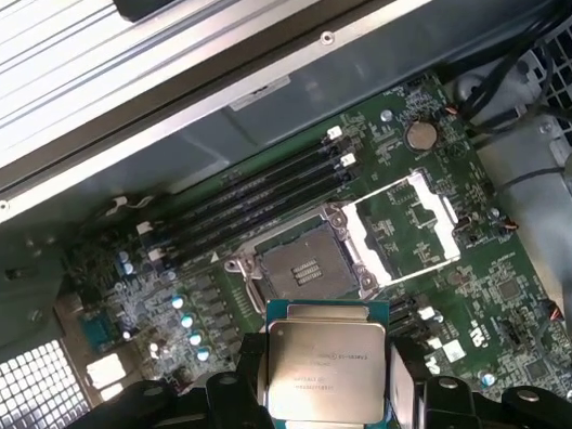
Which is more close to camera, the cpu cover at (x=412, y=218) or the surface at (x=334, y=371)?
The surface at (x=334, y=371).
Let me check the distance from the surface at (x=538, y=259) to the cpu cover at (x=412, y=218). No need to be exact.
About 10cm.
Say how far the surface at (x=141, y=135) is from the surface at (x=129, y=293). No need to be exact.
About 19cm.
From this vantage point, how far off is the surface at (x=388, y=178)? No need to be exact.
About 30cm.
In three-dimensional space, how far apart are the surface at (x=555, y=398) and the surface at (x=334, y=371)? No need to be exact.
About 7cm.
